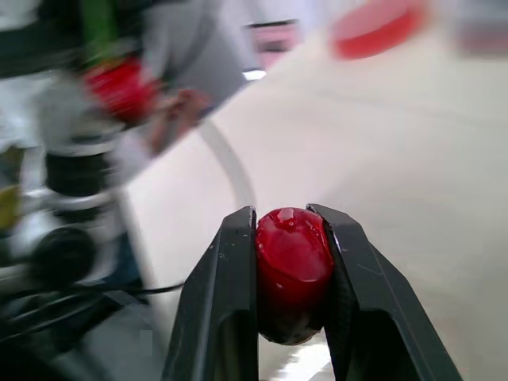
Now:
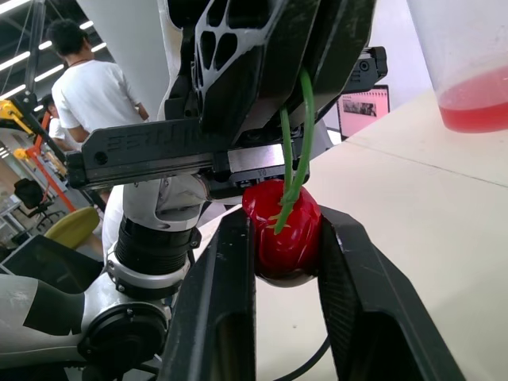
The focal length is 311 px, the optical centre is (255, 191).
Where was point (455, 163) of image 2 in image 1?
[340, 90]
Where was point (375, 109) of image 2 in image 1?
[283, 45]
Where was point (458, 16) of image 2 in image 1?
out of view
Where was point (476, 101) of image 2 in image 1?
[352, 33]
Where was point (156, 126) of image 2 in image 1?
moved
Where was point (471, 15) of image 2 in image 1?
out of view
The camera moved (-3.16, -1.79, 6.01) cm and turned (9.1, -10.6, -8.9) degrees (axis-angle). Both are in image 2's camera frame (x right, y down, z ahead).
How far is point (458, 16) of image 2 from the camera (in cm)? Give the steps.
In image 1: out of view, so can't triangulate
Depth by eye ≈ 39.6 cm
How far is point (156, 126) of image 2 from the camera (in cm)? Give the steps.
In image 1: it moved, so can't triangulate
Depth by eye ≈ 9.8 cm
